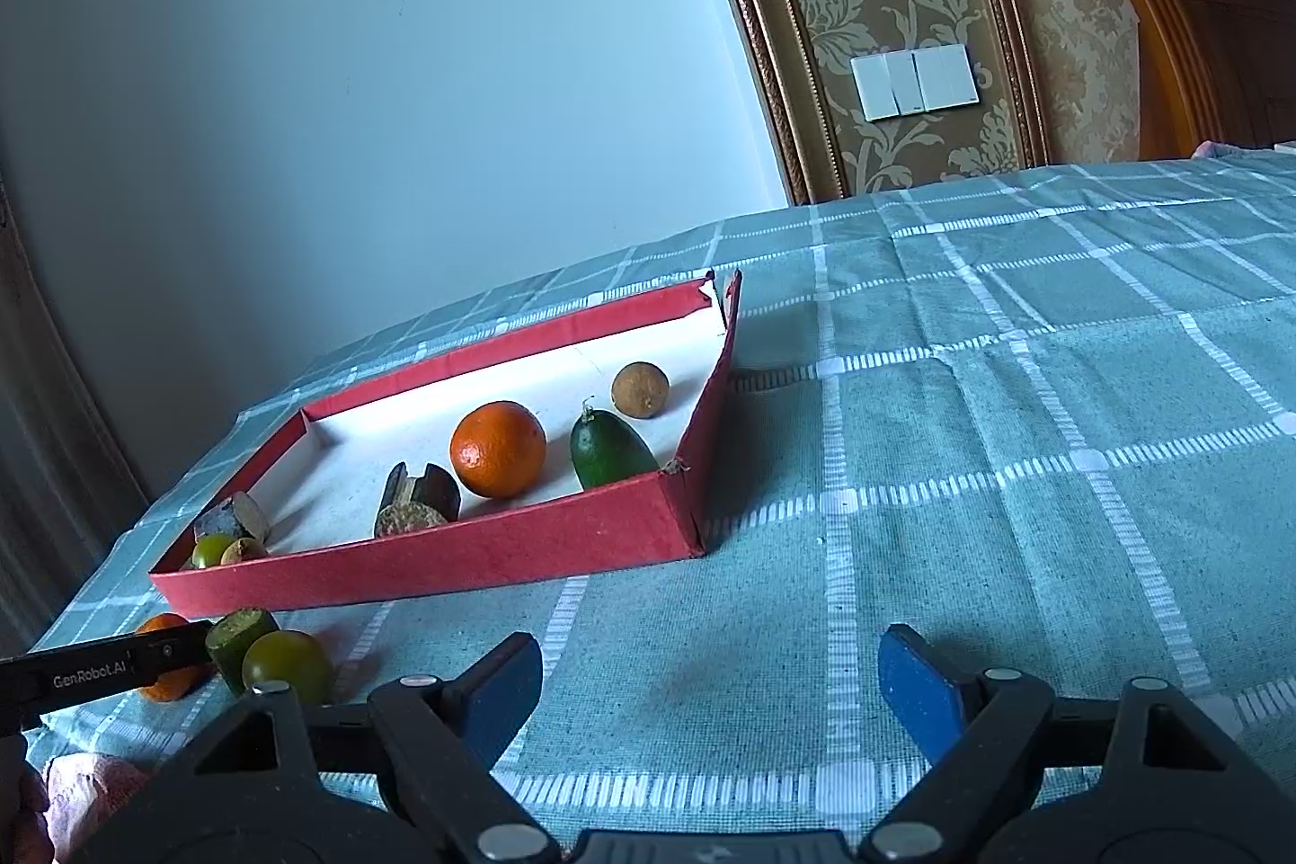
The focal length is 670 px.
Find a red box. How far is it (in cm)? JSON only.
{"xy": [645, 519], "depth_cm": 21.3}
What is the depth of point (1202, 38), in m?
0.665
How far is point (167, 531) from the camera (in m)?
0.420
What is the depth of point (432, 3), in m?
0.682
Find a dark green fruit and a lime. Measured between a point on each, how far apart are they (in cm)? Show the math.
Dark green fruit: pixel (606, 449), depth ≈ 24.3 cm
Lime: pixel (291, 656), depth ≈ 19.6 cm
Difference in the image plane ≈ 13.0 cm
Depth difference = 24.3 - 19.6 = 4.7 cm
Distance = √(difference in the image plane² + depth difference²) = √(13.0² + 4.7²) = 13.8 cm
